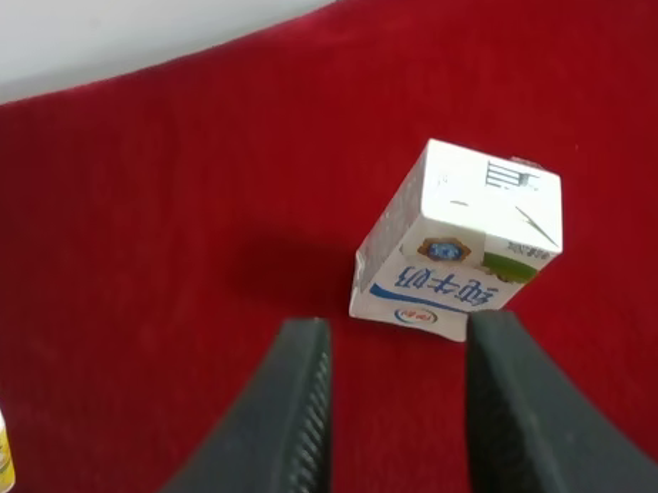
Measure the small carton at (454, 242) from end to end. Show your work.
Actual size ≈ 8.3 cm
Edges: (377, 224), (544, 265)
Apparent size = sqrt((544 - 377)^2 + (265 - 224)^2) = 172 px
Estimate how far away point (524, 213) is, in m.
0.372
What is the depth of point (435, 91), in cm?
54.0
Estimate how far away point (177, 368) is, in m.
0.399
